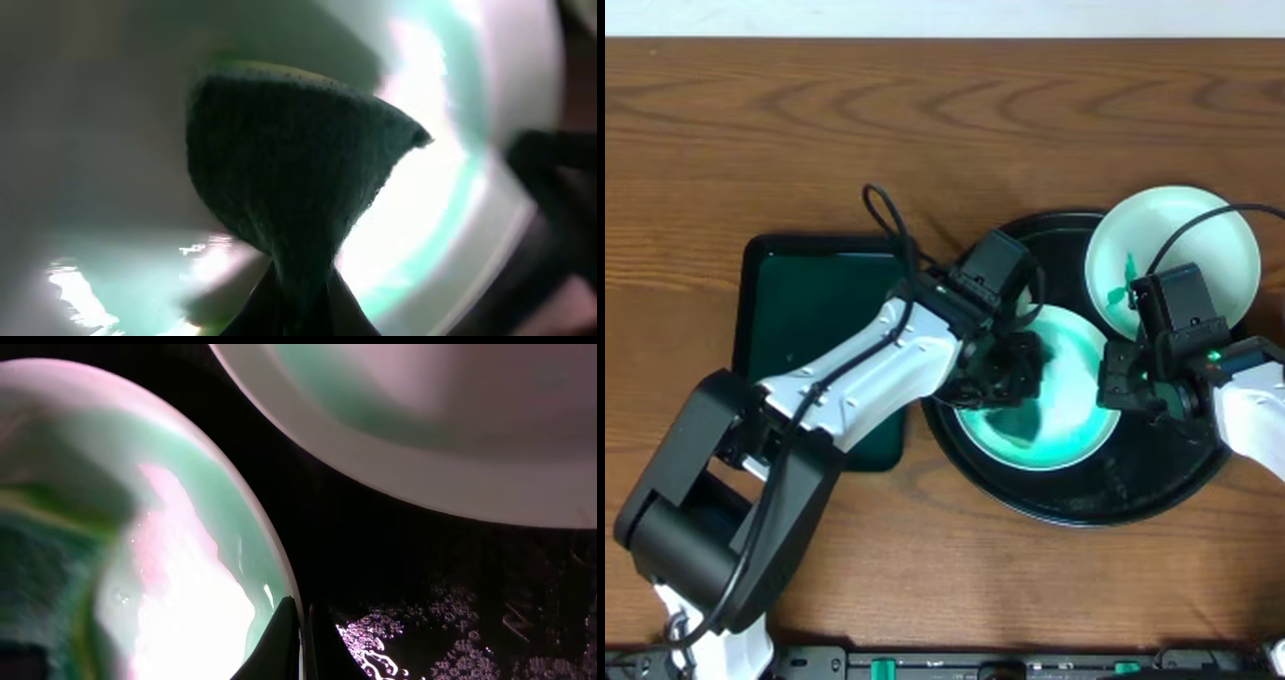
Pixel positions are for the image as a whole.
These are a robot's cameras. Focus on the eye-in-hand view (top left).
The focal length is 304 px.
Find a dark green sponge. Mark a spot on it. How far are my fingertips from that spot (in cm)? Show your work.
Where the fingertips would meet: at (297, 275), depth ~ 9.5 cm
Dark green sponge: at (290, 168), depth ~ 7.8 cm
Forward = object depth - fingertip depth = 7.8 - 9.5 = -1.7 cm
Right of the fingertips ~ -0.2 cm
Down from the fingertips ~ -3.4 cm
Straight-line distance = sqrt(forward**2 + right**2 + down**2) = sqrt((-1.7)**2 + (-0.2)**2 + (-3.4)**2) = 3.8 cm
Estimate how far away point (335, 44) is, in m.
0.089
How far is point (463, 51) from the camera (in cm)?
10.7
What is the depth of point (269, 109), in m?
0.080
